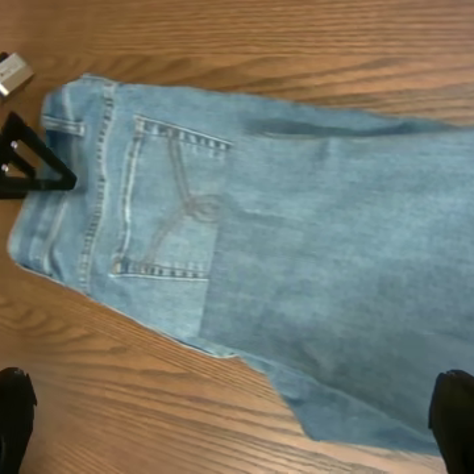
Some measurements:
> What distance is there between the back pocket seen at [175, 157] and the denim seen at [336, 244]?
17 centimeters
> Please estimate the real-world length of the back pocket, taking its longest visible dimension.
14 centimeters
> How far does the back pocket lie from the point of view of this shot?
39 centimeters
